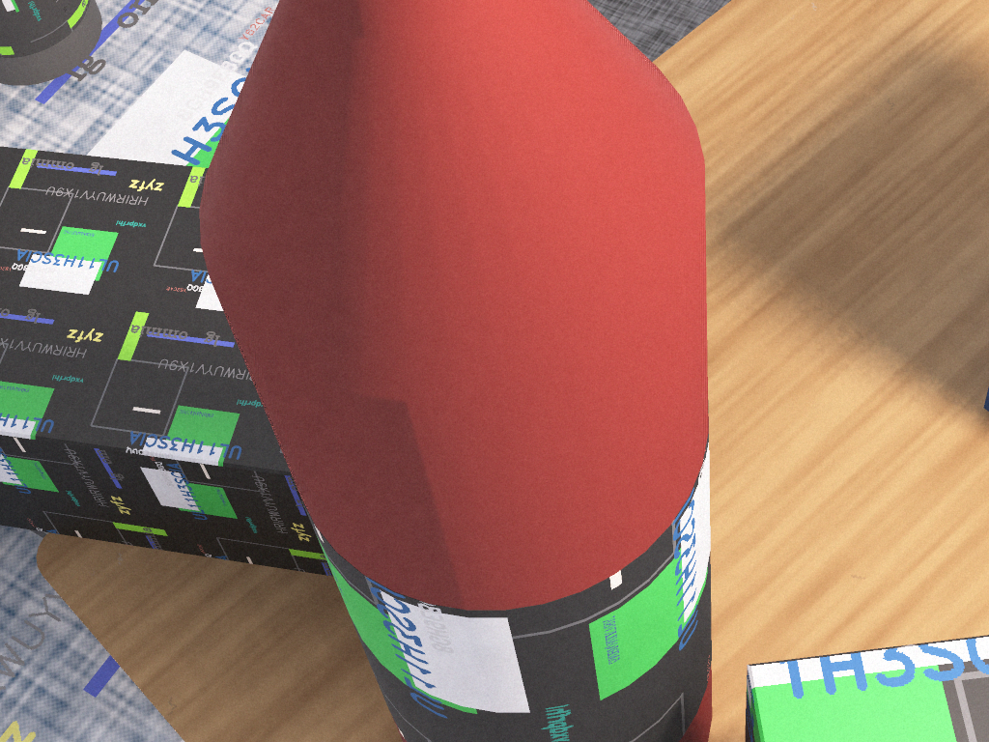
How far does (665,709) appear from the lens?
41.8 cm

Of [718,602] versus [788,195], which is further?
[788,195]

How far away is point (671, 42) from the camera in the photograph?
164.6cm

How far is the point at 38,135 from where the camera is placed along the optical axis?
25.16 inches

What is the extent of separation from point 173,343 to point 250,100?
23.3 centimetres

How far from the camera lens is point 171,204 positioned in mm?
529

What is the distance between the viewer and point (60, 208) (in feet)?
1.750

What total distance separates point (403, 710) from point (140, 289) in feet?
0.535

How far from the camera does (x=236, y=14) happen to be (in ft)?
2.172

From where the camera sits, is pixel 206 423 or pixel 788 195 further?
pixel 788 195

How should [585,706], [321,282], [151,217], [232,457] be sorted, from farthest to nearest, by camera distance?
[151,217] → [232,457] → [585,706] → [321,282]

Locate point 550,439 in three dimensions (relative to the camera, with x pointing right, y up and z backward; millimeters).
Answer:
(9, -11, -293)

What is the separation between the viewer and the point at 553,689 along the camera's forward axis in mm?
376

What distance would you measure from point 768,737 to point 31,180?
291mm

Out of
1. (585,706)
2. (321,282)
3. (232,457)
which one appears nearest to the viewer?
(321,282)

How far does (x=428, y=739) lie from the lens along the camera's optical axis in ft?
1.388

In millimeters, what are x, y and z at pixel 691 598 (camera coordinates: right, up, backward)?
(44, -51, -389)

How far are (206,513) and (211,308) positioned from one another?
2.34 inches

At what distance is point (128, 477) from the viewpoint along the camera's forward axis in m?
0.496

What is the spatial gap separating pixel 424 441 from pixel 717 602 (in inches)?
9.36

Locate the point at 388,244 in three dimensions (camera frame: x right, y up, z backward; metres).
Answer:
(-0.016, 0.019, -0.265)

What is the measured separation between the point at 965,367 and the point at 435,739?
0.721ft
